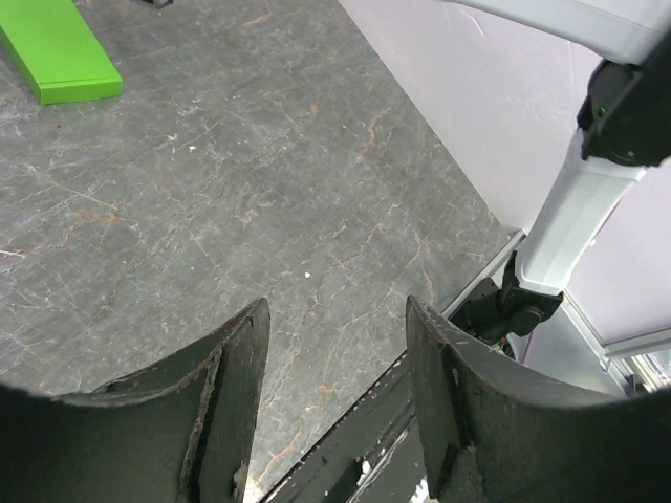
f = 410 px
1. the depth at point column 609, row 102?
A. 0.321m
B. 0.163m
A.
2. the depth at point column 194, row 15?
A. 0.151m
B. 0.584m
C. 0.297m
B.
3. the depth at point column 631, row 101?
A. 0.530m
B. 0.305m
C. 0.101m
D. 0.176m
B.
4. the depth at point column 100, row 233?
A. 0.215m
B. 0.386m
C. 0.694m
B.
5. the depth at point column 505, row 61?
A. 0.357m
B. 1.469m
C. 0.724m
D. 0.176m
C.
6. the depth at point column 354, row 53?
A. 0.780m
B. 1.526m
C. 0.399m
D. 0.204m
A.
